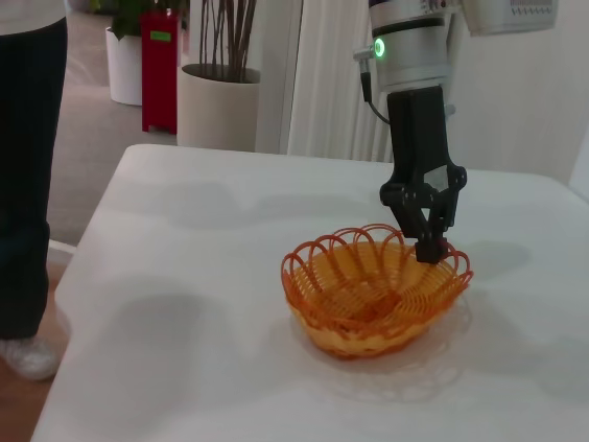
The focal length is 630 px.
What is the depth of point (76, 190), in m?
2.211
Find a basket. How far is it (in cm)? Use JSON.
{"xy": [360, 295], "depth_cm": 52.4}
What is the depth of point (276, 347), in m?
0.454
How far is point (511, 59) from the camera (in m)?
1.140
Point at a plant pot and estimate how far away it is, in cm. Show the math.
Pixel: (216, 112)
Edge pixels: (178, 104), (257, 110)
Size in the image = sqrt((257 - 178)**2 + (110 - 104)**2) = 79 px
True size ~ 27.8 cm
Depth = focal length * true size / size in the image = 630 * 27.8 / 79 = 221.7 cm
